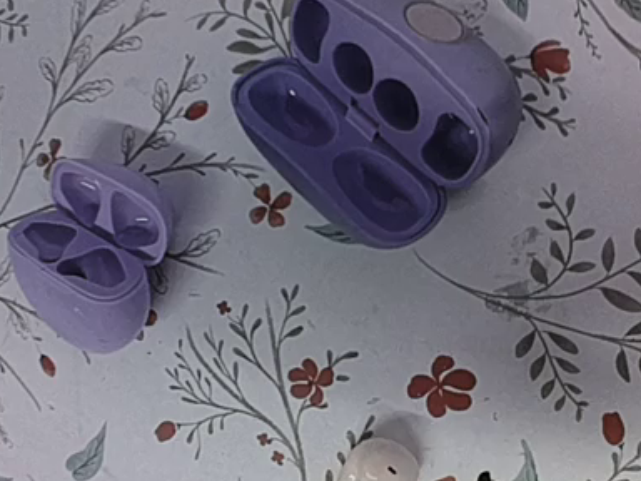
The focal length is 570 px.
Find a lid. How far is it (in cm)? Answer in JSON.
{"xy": [117, 202], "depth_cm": 14.6}
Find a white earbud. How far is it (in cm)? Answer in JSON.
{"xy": [381, 466], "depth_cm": 14.6}
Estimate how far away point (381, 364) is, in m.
0.148
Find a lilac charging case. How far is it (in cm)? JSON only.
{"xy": [393, 107], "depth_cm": 13.1}
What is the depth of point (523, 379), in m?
0.143
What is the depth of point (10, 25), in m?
0.178
